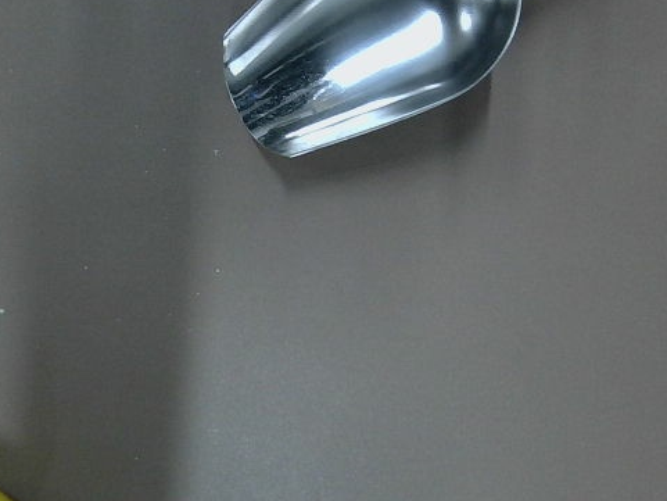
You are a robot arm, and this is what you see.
1. Can you measure the point at <361, 407> to the point at <298, 457>? Give it in cm. Tell me briefly.
4.5 centimeters
2. Less than 30 centimeters from the camera: is that where the point at <436, 411> is? (yes/no)
no
3. Please estimate how far the point at <215, 139> lies from the point at <436, 411>. Give it in cm. Tell me briefly.
It's about 19.2 centimeters.
4. Taking depth into account, what's the distance between the point at <108, 421> and the point at <549, 160>? Give it in cm. Tell me briefly.
Around 28.0 centimeters, point to point.
5. Along the viewing direction, how far away is the point at <298, 457>? Give it in cm. Tell me briefly.
Roughly 35.6 centimeters.
